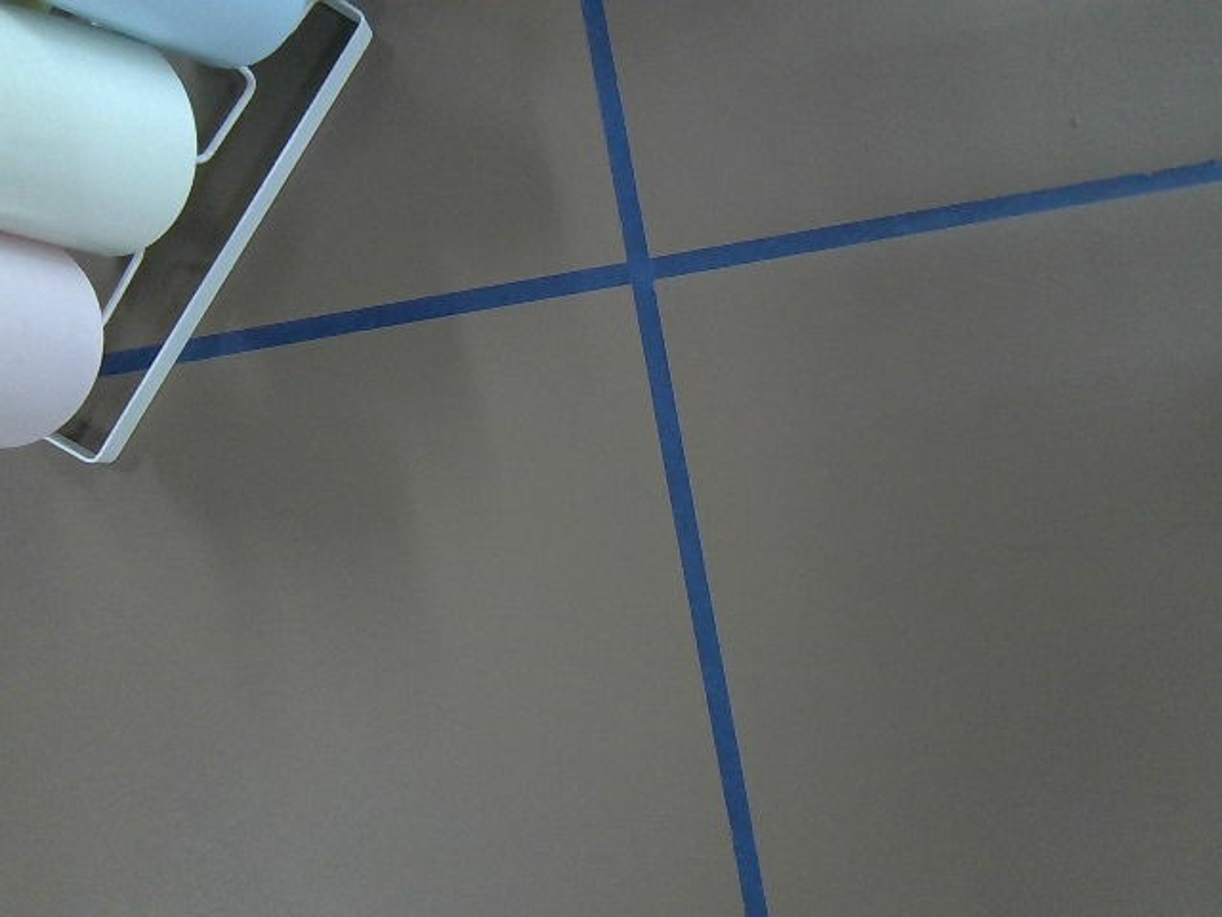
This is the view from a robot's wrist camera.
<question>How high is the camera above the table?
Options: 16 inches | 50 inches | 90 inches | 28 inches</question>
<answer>16 inches</answer>
